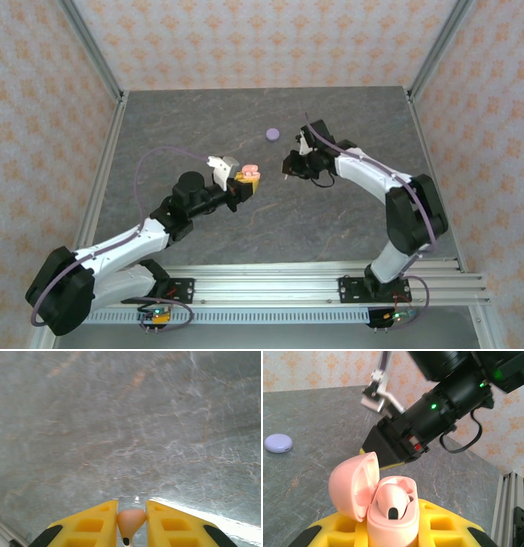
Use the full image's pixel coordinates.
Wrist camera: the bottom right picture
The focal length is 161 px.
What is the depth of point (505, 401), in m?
0.562
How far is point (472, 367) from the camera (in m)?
0.189
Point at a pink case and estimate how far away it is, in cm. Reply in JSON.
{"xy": [406, 520], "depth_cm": 5.6}
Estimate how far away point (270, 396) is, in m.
0.472
